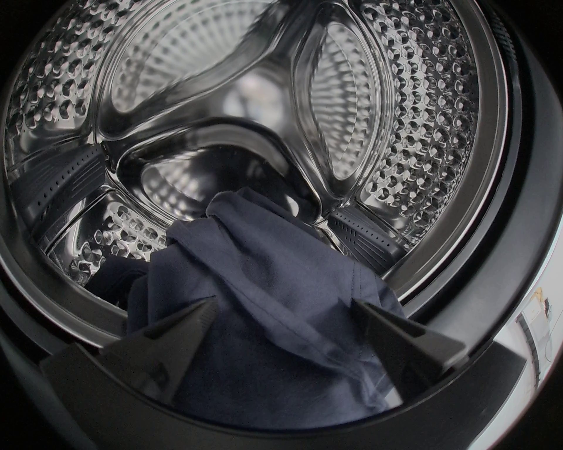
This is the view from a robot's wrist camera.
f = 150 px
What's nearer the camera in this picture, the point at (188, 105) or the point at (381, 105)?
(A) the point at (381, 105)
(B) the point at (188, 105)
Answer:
B
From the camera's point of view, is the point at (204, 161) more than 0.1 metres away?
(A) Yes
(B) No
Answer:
A
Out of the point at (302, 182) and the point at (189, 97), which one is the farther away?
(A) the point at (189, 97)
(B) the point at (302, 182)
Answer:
B
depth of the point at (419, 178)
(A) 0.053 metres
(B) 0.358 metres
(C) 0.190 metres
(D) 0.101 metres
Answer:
C
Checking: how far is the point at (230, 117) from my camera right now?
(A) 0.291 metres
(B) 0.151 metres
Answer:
B
